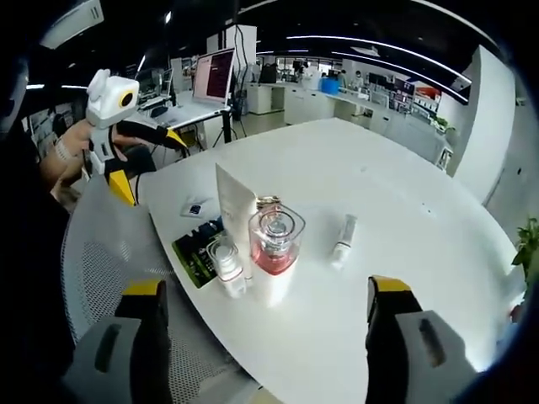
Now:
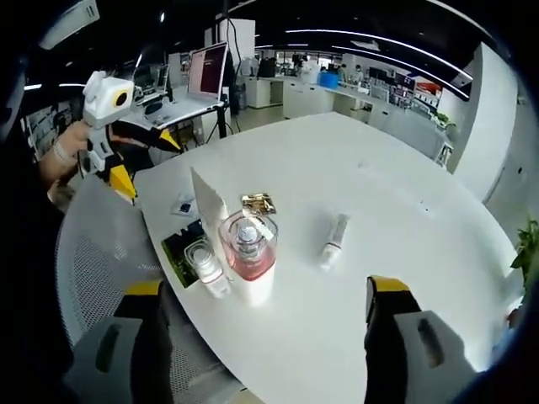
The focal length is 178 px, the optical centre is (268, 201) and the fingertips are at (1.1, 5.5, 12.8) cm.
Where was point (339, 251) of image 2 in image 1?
[349, 250]
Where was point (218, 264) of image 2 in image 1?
[238, 262]
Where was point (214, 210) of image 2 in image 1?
[241, 205]
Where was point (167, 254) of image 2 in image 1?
[177, 255]
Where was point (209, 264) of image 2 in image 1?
[230, 262]
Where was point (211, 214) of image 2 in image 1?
[237, 208]
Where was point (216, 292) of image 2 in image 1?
[234, 291]
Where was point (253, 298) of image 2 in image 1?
[273, 295]
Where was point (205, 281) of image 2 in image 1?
[224, 279]
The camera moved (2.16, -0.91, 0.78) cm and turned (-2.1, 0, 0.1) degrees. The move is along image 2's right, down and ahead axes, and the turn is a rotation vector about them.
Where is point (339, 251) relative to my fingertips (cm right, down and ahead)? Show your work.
Same point in image 1: (349, 250)
Lens distortion: small
With the camera's turn undone = (349, 250) rotated by (2.1, 0, -0.1) degrees = (348, 243)
Disparity in x = 348 - 339 = 9 px, too small to triangulate
Estimated depth ~ 26.7 cm
Right of the camera ~ 11.6 cm
Down from the camera ~ 8.2 cm
Offset = (right, down, depth) - fingertips = (11.6, 8.2, 26.7) - (1.1, 5.5, 12.8) = (10.5, 2.7, 13.9) cm
If I closed now, would that point be between the fingertips? no
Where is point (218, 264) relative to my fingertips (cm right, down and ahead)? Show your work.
Same point in image 1: (238, 262)
Lens distortion: too large to triangulate
Estimated depth ~ 17.2 cm
Right of the camera ~ -5.2 cm
Down from the camera ~ 6.6 cm
Offset = (right, down, depth) - fingertips = (-5.2, 6.6, 17.2) - (1.1, 5.5, 12.8) = (-6.3, 1.1, 4.4) cm
If I closed now, would that point be between the fingertips? no
